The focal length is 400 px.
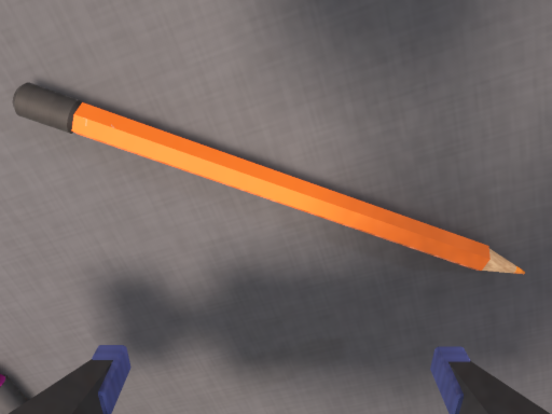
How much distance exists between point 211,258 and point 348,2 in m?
0.073

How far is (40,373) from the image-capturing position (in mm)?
137

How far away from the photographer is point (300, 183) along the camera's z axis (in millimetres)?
97

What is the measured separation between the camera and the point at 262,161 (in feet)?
0.330

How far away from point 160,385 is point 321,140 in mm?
101

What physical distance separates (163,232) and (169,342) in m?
0.041

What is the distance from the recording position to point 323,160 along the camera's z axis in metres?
0.100

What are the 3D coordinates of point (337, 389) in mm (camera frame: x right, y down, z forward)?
(21, 62, 137)

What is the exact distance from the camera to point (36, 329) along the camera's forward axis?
0.420 feet

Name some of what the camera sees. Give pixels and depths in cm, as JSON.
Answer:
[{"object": "pencil", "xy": [250, 177], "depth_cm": 9.4}]

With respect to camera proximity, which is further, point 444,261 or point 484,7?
point 444,261

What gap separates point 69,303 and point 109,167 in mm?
49

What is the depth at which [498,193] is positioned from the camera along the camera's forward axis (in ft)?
0.338

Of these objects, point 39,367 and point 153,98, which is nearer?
point 153,98

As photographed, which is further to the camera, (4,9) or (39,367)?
(39,367)

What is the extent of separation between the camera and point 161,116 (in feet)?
0.315

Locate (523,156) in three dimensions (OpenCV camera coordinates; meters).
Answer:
(0.061, -0.012, 0.098)

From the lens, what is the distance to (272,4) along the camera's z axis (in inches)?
3.33
